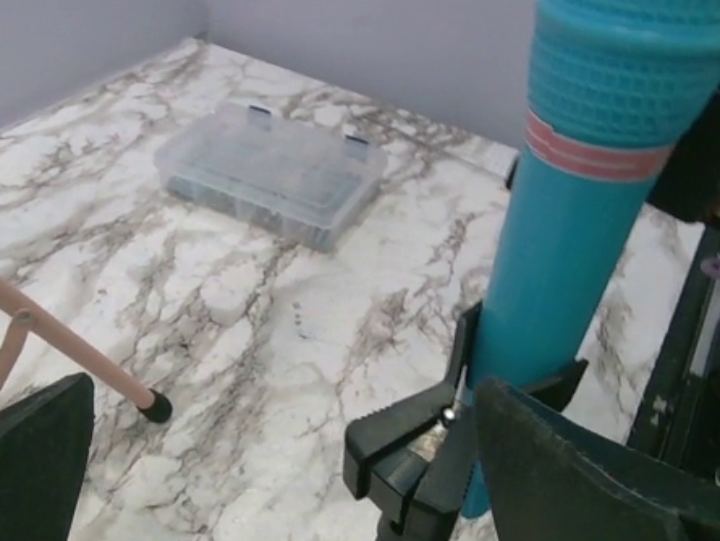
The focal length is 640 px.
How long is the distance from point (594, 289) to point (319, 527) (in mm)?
275

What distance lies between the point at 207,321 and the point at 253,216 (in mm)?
135

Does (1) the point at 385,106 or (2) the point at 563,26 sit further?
(1) the point at 385,106

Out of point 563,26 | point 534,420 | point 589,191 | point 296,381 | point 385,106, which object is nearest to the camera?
point 534,420

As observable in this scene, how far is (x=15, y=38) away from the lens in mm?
702

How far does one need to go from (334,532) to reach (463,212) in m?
0.375

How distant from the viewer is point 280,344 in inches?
19.91

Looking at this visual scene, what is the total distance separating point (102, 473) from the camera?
402 millimetres

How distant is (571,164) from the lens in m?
0.162

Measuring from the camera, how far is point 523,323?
0.195 meters

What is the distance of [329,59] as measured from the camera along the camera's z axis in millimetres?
886

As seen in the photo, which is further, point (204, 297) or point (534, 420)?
point (204, 297)

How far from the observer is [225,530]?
383mm

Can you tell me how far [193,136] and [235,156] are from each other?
0.049 m

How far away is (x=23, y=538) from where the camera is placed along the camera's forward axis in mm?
105

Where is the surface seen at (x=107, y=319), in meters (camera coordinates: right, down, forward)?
(-0.208, 0.040, 0.506)

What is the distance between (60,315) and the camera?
0.503 metres

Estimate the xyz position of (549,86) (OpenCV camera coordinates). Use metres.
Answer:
(0.044, -0.043, 0.154)

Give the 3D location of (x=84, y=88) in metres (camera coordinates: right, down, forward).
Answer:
(-0.353, -0.234, 0.801)

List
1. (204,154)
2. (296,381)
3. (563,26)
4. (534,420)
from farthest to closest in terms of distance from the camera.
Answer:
(204,154), (296,381), (563,26), (534,420)

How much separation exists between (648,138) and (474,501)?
164 mm

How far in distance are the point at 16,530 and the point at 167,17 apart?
0.918 metres

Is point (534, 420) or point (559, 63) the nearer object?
point (534, 420)
